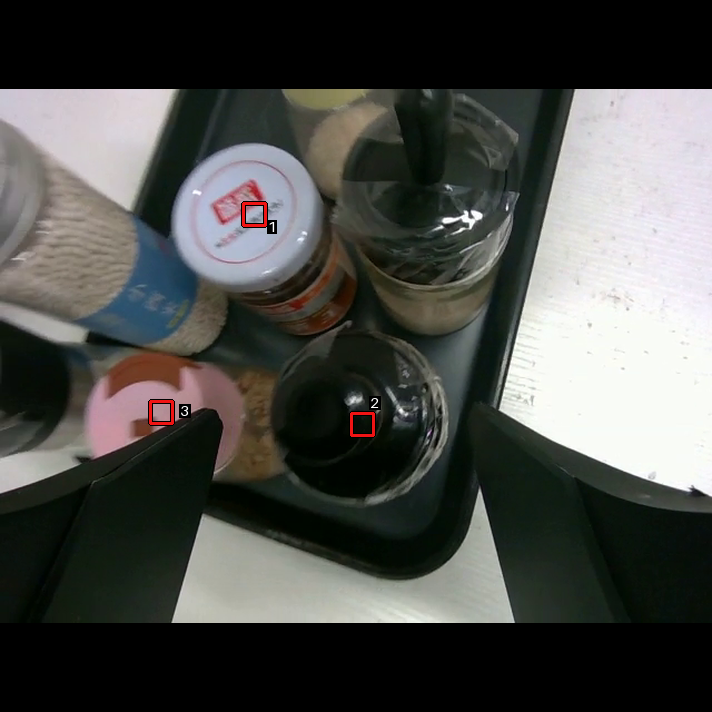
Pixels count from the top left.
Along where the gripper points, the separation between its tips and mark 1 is 7.5 centimeters.
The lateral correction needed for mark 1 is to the left.
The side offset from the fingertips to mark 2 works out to 0.6 centimeters to the right.
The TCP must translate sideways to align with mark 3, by 6.4 centimeters to the left.
